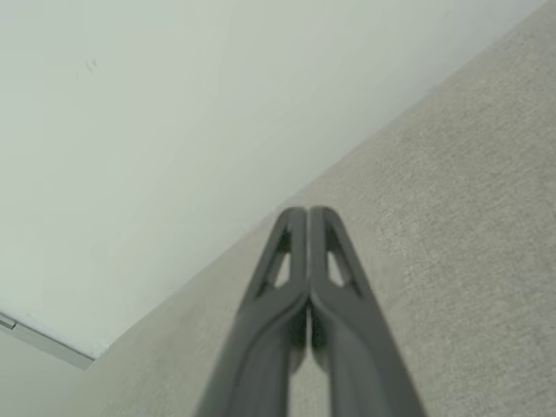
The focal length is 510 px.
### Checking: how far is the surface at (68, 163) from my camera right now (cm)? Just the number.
81.4

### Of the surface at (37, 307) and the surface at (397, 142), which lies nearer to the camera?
surface at (397, 142)

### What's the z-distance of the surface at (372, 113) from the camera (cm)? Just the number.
68.3

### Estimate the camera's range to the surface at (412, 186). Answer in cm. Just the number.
35.3

